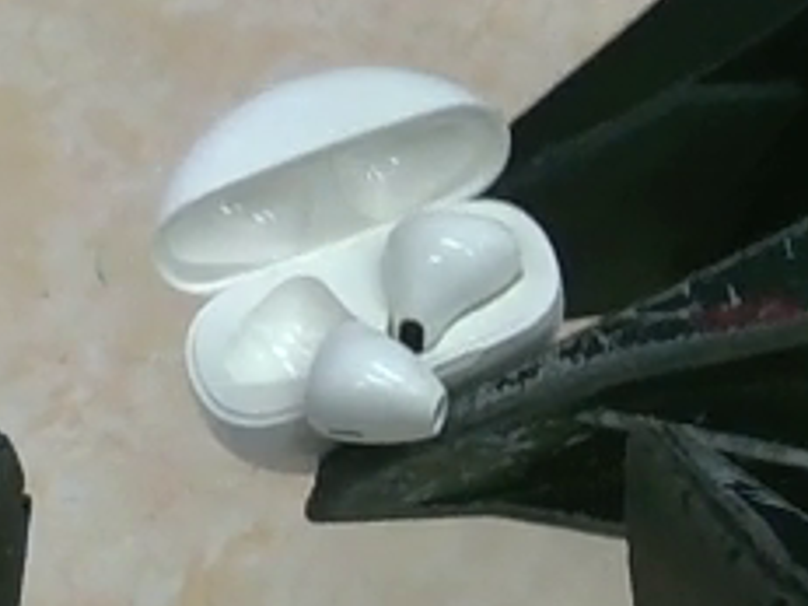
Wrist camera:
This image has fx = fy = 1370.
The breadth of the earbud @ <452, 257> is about 1.7 cm.
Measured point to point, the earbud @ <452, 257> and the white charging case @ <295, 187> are 2.1 cm apart.
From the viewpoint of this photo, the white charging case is 16.6 cm away.
